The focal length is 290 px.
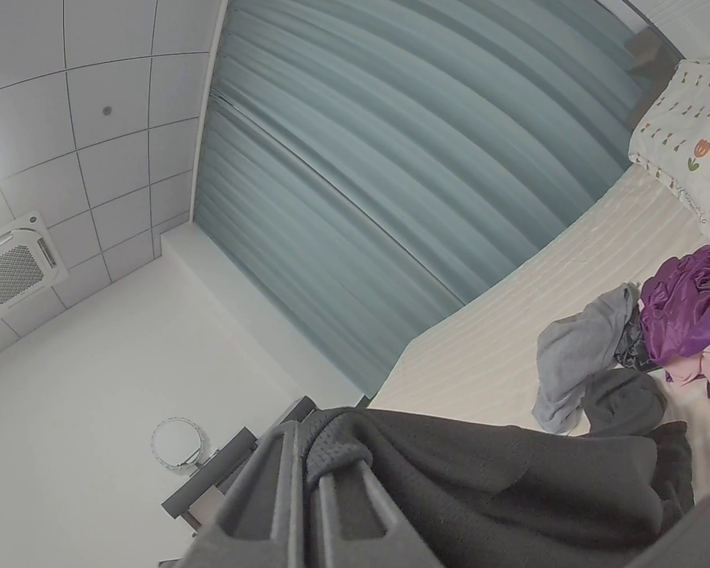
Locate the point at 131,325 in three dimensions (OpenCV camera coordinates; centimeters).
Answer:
(-233.1, 46.2, 252.8)

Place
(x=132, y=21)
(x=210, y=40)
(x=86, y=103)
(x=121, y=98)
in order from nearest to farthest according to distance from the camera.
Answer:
(x=132, y=21) → (x=86, y=103) → (x=121, y=98) → (x=210, y=40)

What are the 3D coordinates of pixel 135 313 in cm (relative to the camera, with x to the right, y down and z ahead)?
(-233.9, 33.8, 260.6)

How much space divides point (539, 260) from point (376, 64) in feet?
4.17

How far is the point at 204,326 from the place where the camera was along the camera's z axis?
2.92 m

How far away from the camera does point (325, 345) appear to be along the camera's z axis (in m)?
2.99

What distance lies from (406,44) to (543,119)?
0.76 metres

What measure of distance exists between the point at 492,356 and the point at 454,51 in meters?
1.36

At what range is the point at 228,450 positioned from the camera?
2.15 meters

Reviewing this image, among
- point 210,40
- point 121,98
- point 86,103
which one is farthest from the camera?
point 210,40

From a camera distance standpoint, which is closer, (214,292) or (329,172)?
(329,172)

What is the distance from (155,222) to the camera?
8.578 ft

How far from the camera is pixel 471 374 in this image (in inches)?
37.35

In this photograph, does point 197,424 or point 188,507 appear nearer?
point 188,507

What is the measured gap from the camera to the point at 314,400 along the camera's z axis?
9.258 feet

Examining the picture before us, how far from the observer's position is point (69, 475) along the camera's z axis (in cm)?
157.1

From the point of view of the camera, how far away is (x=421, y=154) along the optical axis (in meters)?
1.56

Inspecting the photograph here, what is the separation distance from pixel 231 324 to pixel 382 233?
1877 millimetres

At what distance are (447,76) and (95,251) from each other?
3.15m

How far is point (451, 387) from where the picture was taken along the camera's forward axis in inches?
38.64

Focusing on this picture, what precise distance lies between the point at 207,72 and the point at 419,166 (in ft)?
6.07

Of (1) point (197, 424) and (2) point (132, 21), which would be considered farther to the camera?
(1) point (197, 424)

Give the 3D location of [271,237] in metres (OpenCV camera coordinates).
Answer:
(-0.741, -0.423, 2.549)
